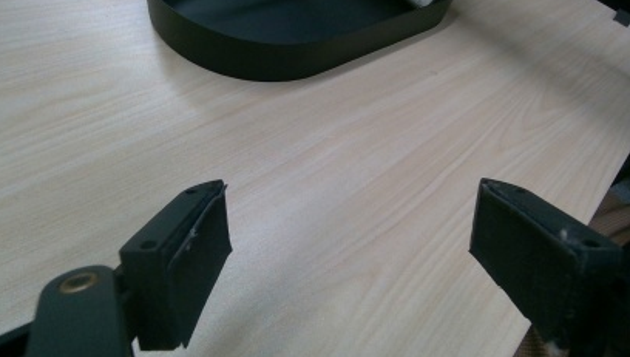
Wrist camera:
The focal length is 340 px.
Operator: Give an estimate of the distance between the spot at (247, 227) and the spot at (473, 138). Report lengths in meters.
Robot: 0.171 m
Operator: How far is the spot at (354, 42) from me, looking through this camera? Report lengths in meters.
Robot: 0.238 m
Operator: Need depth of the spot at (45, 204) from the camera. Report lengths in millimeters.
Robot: 149 mm
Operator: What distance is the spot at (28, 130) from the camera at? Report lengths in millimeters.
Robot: 166 mm
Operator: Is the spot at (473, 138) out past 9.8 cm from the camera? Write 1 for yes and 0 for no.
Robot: 1
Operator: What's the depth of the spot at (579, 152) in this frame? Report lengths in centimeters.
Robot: 25.6 cm
